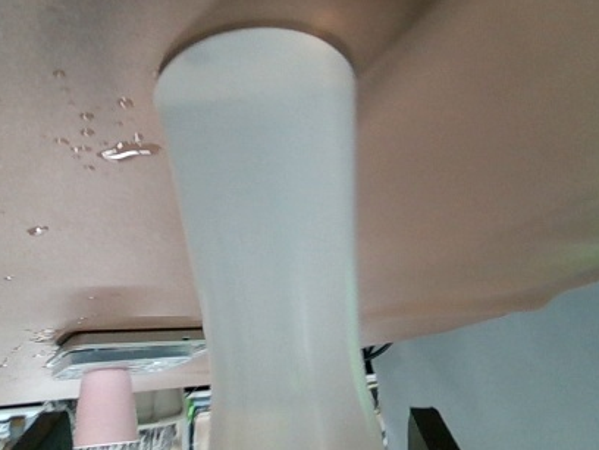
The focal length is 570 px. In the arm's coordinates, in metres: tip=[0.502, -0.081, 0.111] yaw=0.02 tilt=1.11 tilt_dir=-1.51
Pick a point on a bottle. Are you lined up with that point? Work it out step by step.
Bottle: at (254, 103)
Where the gripper would land if lowered straight down: (216, 83)
Error right in the image: about 0.013 m
Error up in the image: about 0.031 m (measured in the arm's xy plane; from this camera angle, the point appears below the landing spot)
Image right, in the arm's axes = (cos(yaw), sin(yaw)) = (cos(0.02), sin(0.02)) = (1.000, 0.020)
Image up, in the arm's axes = (-sin(yaw), cos(yaw)) = (-0.020, 1.000)
Move = error right * image right + error up * image up = 0.013 * (1.000, 0.020) + 0.031 * (-0.020, 1.000) = (0.012, 0.031) m
Target = tip + move = (0.502, -0.081) + (0.012, 0.031) = (0.514, -0.050) m
Length of the move = sqrt(0.012^2 + 0.031^2) = 0.033 m
Lined up (within 0.02 m)? 0.033 >= 0.02, so no
